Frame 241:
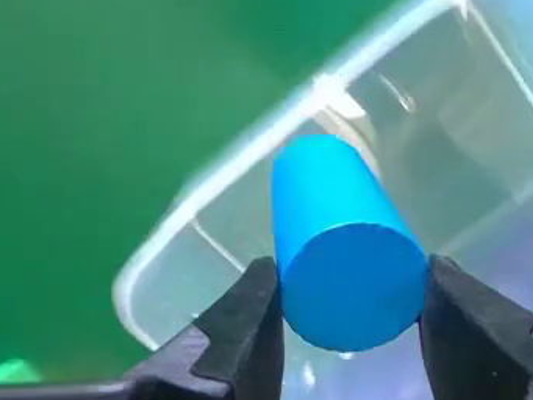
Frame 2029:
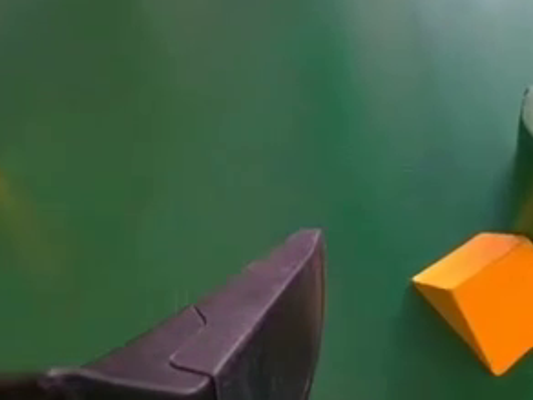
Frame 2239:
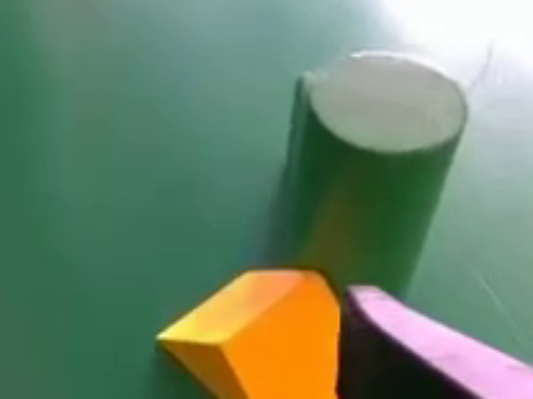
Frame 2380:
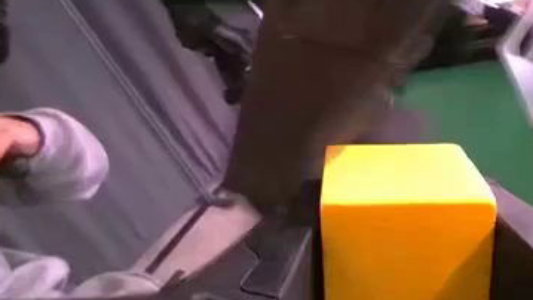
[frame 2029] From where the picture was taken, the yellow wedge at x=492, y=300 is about 16 cm away.
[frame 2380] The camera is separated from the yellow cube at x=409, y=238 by 8 cm.
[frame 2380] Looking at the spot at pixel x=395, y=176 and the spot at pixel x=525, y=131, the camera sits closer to the spot at pixel x=395, y=176.
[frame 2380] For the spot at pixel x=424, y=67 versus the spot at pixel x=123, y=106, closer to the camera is the spot at pixel x=424, y=67.
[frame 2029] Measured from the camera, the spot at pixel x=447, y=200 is 21 cm away.
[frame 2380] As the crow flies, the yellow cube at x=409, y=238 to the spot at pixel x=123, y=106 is 221 cm.
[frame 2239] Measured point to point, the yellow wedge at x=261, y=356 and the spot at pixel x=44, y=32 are 15 cm apart.
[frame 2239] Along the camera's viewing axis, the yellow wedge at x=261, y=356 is 18 cm out.
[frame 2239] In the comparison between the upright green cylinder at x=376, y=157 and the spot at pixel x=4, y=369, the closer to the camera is the upright green cylinder at x=376, y=157.
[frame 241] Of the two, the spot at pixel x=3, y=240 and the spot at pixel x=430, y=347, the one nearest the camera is the spot at pixel x=430, y=347.
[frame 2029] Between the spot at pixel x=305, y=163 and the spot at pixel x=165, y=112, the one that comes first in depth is the spot at pixel x=305, y=163.
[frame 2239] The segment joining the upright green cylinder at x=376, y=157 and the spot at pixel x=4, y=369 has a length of 10 cm.
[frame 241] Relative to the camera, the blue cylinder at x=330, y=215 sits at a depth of 10 cm.
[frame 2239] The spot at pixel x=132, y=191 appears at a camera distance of 23 cm.
